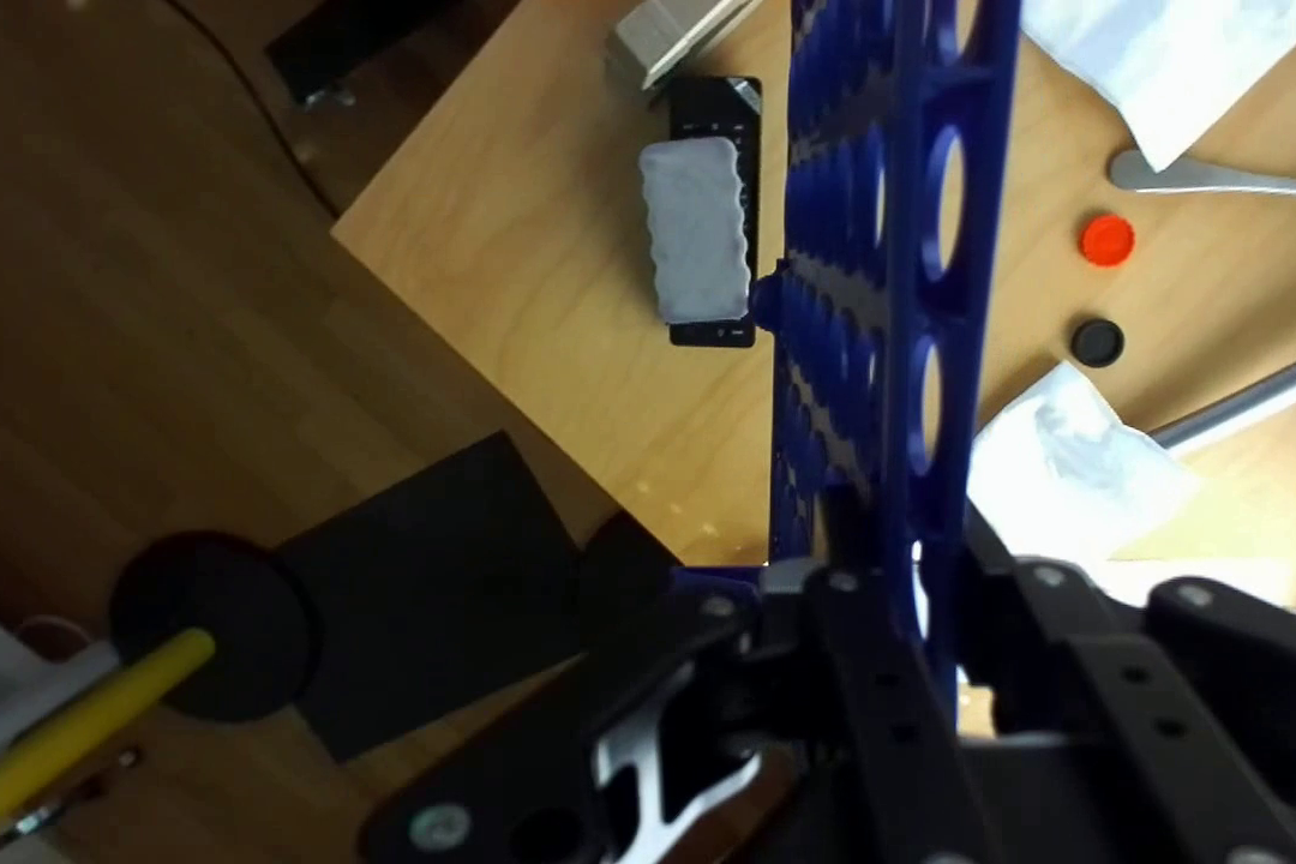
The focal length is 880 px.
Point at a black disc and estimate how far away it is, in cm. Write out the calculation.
Location: (208, 583)
Edge pixels: (142, 552), (291, 701)
Size in pixels = √((291 − 142)² + (701 − 552)²) = 211 px
Actual size ≈ 34.3 cm
Depth = focal length × actual size ÷ size in pixels = 880 × 34.3 ÷ 211 = 143.1 cm
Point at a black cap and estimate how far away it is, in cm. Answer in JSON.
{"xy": [1098, 340], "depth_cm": 55.0}
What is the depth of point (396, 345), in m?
1.362
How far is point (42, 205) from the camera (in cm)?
132.3
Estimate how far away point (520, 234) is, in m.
0.568
